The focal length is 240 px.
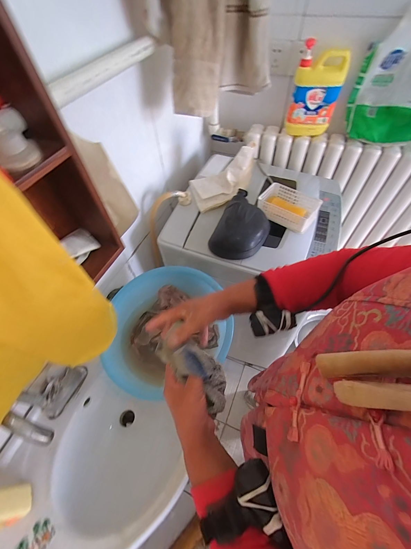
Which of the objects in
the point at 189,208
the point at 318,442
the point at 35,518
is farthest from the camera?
the point at 189,208

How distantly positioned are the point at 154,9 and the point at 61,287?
59.6 cm

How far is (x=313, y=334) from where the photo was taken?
317 mm

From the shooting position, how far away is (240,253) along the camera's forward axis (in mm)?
655

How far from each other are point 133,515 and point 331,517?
496 mm

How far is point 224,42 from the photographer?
52.6 centimetres

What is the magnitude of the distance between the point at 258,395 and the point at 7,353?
15.12 inches

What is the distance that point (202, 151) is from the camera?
108.1 cm

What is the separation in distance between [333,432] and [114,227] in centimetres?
48.2

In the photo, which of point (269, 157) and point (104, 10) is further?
point (269, 157)

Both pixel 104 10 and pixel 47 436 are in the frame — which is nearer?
pixel 47 436

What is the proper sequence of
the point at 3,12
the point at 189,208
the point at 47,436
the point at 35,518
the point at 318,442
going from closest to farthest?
the point at 318,442, the point at 3,12, the point at 47,436, the point at 35,518, the point at 189,208

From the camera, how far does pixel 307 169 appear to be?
3.220 feet

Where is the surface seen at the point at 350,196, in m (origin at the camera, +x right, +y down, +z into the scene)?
(0.582, -0.311, 0.962)

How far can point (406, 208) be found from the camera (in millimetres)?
930

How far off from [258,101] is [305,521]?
3.546 ft

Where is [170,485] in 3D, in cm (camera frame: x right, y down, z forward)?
(-7.6, 46.2, 52.5)

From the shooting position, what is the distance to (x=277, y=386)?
30.2cm

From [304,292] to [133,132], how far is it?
0.62 meters

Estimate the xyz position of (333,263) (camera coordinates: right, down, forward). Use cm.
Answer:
(20.6, -1.8, 38.4)

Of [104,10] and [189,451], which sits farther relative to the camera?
[104,10]

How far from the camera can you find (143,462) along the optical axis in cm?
59.4

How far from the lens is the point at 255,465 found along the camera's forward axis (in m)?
0.28
